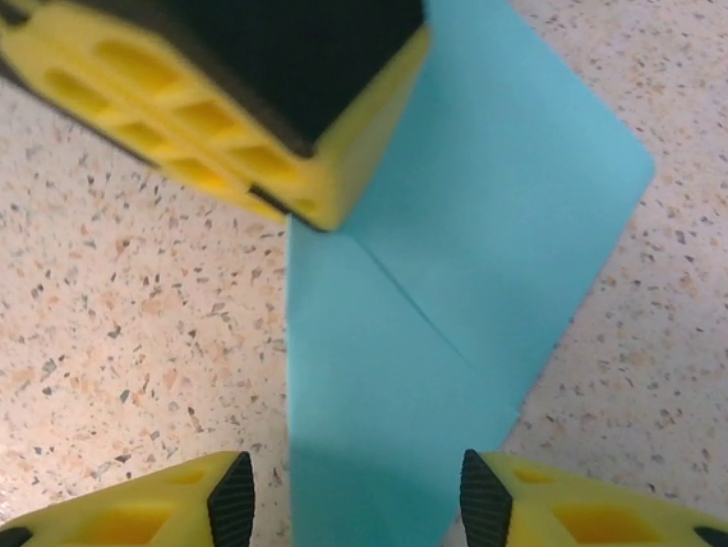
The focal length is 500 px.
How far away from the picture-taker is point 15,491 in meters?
0.115

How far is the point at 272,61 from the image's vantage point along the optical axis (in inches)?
2.39

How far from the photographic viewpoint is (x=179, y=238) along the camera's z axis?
0.468ft

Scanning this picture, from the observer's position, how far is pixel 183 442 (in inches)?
4.89

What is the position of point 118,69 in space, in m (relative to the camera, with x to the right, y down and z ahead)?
(-0.033, -0.027, 0.066)

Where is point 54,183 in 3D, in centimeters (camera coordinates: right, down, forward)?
(-9.0, -2.6, 14.3)

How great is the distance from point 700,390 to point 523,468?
4.03 inches

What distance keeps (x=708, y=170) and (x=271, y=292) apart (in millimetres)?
158

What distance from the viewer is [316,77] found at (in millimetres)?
67

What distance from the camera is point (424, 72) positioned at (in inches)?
6.76

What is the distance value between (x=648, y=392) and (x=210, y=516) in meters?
0.132

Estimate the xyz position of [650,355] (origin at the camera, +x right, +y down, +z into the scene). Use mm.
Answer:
(87, 25, 151)

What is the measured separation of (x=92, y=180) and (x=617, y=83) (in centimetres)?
18.3

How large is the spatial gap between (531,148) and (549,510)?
5.12 inches

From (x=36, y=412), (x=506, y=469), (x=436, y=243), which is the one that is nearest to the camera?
(x=506, y=469)

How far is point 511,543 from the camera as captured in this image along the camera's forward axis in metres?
0.066

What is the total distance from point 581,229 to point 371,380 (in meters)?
0.086

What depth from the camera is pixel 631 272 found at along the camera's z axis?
16.0 centimetres

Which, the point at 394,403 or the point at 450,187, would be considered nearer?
the point at 394,403

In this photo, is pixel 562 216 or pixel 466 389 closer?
pixel 466 389

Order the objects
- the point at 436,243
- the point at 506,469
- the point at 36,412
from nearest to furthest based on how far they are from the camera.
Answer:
the point at 506,469
the point at 36,412
the point at 436,243

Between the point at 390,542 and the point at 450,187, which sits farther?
the point at 450,187

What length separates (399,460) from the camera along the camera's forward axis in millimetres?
129
